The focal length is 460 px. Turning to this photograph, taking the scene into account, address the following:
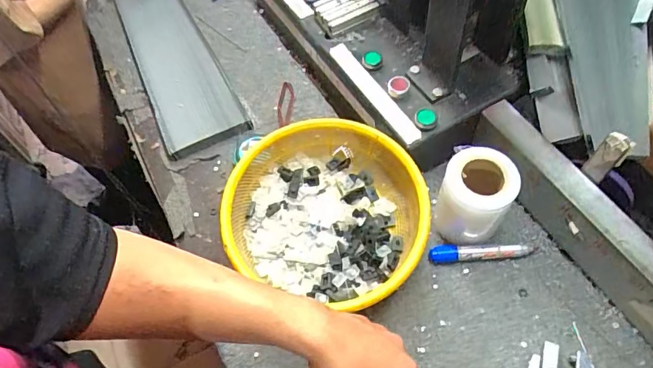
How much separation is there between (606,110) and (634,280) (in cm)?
18.9

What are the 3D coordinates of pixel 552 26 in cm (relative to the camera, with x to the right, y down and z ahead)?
(25.8, -18.0, 52.8)

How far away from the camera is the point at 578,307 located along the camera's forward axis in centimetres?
52.4

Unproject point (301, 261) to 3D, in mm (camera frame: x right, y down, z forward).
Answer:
(-29, 91, 545)

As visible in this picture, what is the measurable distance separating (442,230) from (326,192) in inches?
5.82

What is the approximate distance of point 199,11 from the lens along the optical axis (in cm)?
82.9

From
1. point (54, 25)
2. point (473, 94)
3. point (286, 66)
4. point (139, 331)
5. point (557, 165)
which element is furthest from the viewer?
point (54, 25)

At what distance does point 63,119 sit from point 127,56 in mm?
228

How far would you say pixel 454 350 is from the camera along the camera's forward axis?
509 millimetres

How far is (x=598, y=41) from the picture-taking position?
1.717ft

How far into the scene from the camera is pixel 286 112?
2.289 feet

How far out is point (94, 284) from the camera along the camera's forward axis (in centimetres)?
34.4

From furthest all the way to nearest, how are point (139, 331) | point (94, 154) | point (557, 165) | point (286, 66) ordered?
point (94, 154) > point (286, 66) > point (557, 165) > point (139, 331)

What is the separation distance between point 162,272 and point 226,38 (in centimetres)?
53.2

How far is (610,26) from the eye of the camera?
1.696 ft

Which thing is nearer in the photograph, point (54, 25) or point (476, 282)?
point (476, 282)

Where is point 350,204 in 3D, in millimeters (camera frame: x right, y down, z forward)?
(30, 25, 575)

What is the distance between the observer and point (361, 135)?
0.56 m

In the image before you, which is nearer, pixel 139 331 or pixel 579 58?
pixel 139 331

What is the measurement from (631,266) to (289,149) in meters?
0.40

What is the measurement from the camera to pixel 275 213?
566 mm

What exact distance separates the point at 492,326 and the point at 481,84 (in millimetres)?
293

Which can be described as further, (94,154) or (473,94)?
(94,154)
